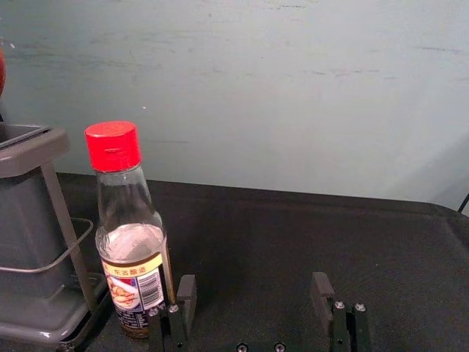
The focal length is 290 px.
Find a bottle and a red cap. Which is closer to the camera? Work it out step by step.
Bottle: pixel (130, 236), depth ≈ 20.1 cm
Red cap: pixel (113, 139), depth ≈ 16.7 cm
Depths: 16.7 < 20.1
Closer to the camera: red cap
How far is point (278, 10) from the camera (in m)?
0.592
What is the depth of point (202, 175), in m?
0.806
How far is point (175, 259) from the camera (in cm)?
32.3
